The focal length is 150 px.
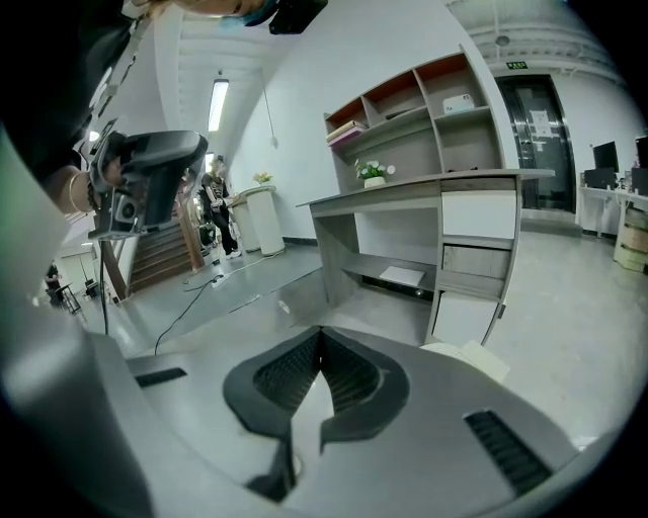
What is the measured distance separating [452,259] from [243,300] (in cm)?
98.8

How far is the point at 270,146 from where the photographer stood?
5.528 ft

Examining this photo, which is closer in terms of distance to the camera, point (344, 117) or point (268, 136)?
point (344, 117)

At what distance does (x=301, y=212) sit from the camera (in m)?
1.681

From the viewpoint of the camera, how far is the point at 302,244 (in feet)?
6.299

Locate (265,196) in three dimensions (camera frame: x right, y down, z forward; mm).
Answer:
(-642, -665, 1611)

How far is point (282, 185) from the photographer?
1.784 meters

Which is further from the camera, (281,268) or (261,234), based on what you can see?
(261,234)

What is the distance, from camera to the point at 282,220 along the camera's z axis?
208.7 cm

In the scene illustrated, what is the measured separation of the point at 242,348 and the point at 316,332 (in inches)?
37.31

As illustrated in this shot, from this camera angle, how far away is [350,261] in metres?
1.024

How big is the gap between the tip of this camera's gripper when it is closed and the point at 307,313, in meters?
0.978

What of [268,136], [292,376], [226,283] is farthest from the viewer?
[268,136]

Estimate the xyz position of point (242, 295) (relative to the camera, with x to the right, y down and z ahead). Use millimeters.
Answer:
(-499, 254, 874)

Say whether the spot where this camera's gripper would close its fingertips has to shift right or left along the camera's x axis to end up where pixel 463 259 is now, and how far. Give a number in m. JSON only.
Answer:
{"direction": "right", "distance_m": 0.436}

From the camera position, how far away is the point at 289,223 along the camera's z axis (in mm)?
1981

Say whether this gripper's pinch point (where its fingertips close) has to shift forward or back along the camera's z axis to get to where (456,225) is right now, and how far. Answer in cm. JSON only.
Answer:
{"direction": "forward", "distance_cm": 23.8}

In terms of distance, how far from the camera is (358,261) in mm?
982

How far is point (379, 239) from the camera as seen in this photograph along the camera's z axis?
1.030 metres

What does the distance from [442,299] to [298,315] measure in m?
0.823

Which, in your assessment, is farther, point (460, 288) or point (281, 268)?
point (281, 268)

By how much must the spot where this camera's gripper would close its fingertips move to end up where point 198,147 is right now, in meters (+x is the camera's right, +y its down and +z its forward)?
(-0.115, -0.160, 0.000)

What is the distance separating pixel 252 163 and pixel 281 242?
5.510ft

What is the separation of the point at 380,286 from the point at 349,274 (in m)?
0.295

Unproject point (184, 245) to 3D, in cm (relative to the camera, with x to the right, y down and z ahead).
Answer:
(-243.6, -17.7, 216.1)

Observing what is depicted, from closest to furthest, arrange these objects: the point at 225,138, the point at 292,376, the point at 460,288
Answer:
the point at 292,376 < the point at 460,288 < the point at 225,138

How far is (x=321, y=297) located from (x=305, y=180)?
3.708 feet
